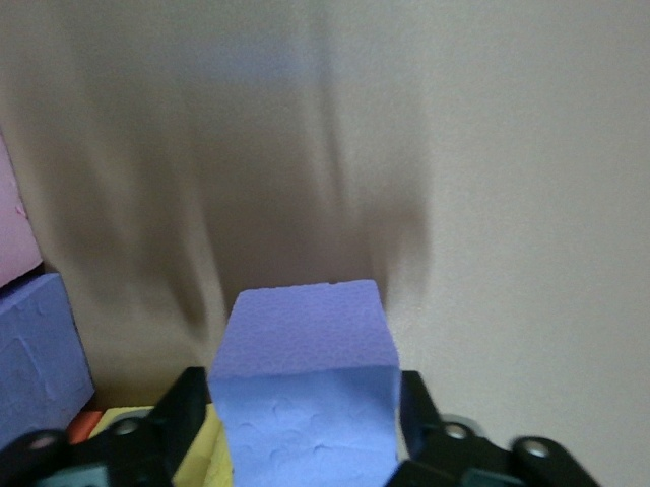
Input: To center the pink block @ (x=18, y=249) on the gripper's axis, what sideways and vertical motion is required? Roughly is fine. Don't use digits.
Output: Eleven centimetres to the left and six centimetres up.
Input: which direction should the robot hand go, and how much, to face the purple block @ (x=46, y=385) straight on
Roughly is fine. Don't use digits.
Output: Ten centimetres to the left and one centimetre up.
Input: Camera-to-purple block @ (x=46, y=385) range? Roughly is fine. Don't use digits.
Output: Sixteen centimetres.
